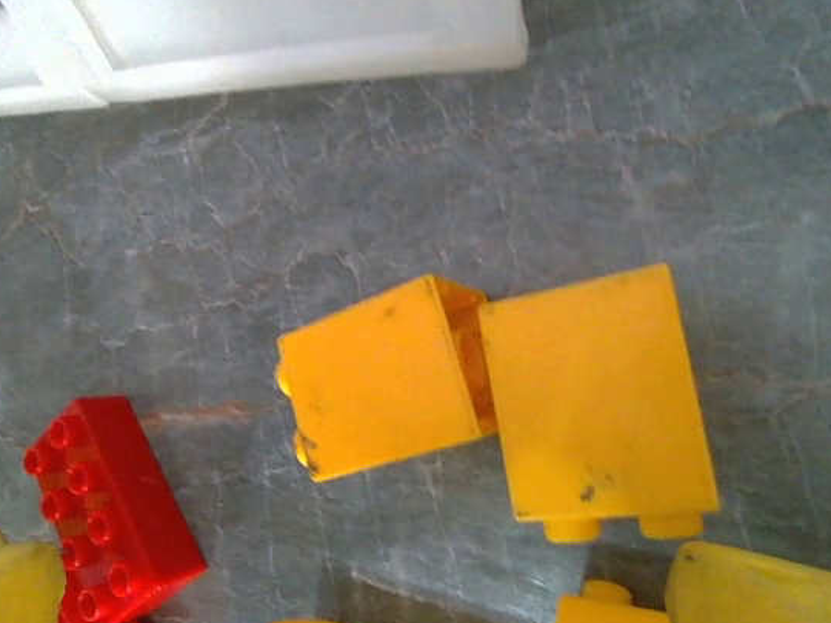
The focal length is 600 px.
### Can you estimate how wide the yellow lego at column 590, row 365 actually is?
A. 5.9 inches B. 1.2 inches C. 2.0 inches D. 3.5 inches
B

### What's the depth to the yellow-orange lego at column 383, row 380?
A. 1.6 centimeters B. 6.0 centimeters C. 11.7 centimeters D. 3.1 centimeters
C

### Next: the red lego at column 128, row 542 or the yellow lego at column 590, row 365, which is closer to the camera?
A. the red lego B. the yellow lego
B

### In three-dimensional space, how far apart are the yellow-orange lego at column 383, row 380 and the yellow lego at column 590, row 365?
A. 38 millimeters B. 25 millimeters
A

